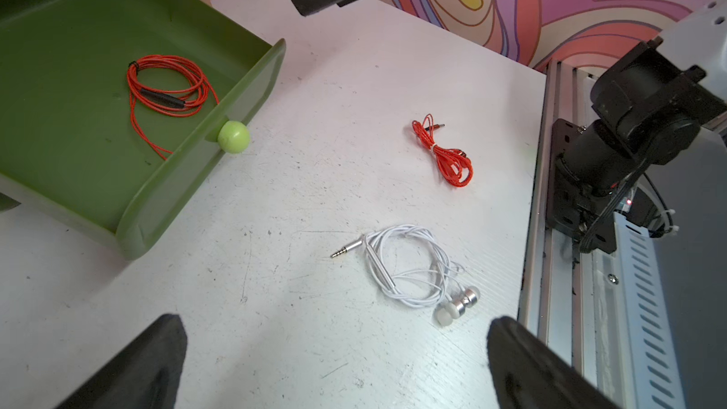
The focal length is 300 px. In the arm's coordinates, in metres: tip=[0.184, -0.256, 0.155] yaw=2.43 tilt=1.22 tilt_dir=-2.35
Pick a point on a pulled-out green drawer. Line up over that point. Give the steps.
Pulled-out green drawer: pixel (30, 30)
Where the gripper would land: (307, 398)
Gap right in the image ≈ -0.236 m
Gap up in the image ≈ 0.202 m
Image right, in the arm's axes = (cos(yaw), sin(yaw)) = (cos(2.43), sin(2.43)) = (-0.757, 0.653)
Image up, in the arm's axes = (-sin(yaw), cos(yaw)) = (-0.653, -0.757)
Move = gap right × image right + gap up × image up = -0.236 × (-0.757, 0.653) + 0.202 × (-0.653, -0.757) = (0.047, -0.307) m
Goal = tip + move = (0.184, -0.256) + (0.047, -0.307) = (0.231, -0.563) m
Distance to move = √(0.047² + (-0.307)²) = 0.311 m
Lined up already (within 0.02 m)? 0.311 ≥ 0.02, so no
